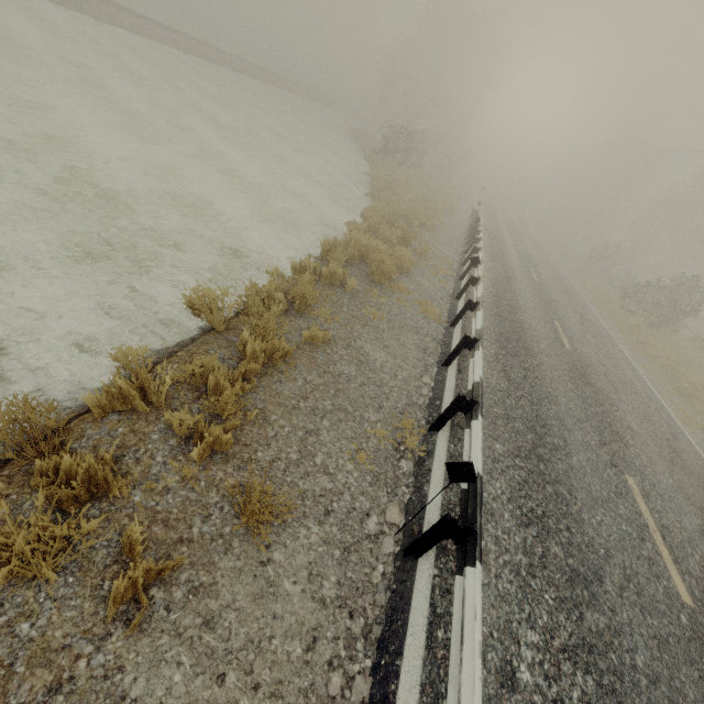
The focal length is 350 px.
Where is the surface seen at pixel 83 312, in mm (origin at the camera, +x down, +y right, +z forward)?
(-556, -3826, 5008)

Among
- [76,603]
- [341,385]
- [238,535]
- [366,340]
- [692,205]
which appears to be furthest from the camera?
[692,205]

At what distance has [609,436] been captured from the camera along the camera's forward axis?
24.1 ft

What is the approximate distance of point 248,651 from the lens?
2.62 meters

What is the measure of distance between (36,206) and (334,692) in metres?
8.68

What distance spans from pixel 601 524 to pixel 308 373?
4753 millimetres

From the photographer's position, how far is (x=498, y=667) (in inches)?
121

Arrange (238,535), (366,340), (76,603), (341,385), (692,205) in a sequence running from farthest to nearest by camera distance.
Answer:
(692,205)
(366,340)
(341,385)
(238,535)
(76,603)

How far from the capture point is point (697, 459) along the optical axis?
343 inches

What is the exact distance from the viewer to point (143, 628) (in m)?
2.48

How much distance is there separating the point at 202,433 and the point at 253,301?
2.84 metres

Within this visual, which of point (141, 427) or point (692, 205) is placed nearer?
point (141, 427)

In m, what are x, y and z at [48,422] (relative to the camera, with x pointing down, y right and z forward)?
(0.59, -2.52, 2.92)

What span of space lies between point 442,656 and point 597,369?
10.2m

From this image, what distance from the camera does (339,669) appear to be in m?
2.76

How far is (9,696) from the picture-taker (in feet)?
6.69

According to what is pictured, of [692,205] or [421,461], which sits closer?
[421,461]

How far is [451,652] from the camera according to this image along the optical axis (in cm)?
260

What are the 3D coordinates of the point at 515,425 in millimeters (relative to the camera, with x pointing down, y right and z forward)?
(1289, 2879, 6203)

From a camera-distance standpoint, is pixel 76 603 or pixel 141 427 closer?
pixel 76 603

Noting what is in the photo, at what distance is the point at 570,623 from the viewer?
3668 mm
